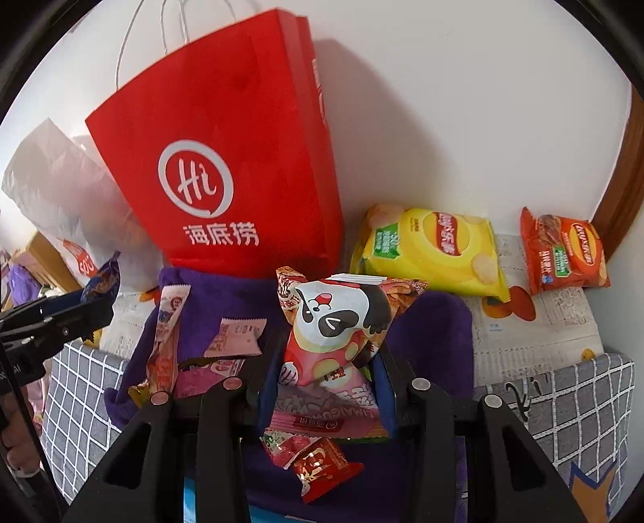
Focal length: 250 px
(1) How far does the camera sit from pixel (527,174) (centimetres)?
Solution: 22.8 cm
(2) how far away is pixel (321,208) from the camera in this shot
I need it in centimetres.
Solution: 19.8 cm
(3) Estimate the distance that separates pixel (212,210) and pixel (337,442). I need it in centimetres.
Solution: 23.0 cm
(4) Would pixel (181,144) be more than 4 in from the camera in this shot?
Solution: yes
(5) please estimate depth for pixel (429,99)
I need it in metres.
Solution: 0.194 m
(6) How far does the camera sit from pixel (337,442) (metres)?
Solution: 0.164 m
